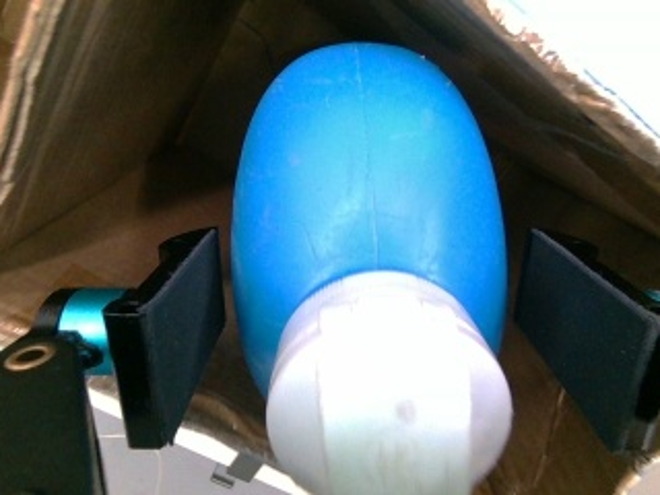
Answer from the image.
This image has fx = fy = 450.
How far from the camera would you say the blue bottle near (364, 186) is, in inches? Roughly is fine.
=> 3 inches.
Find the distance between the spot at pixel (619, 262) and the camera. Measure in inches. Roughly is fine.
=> 5 inches.
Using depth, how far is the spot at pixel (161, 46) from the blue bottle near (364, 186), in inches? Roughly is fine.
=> 3 inches.
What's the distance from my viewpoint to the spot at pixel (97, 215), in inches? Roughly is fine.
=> 5 inches.
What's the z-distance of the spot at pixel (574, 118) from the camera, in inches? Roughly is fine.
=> 3 inches.
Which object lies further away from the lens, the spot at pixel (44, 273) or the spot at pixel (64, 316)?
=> The spot at pixel (44, 273).
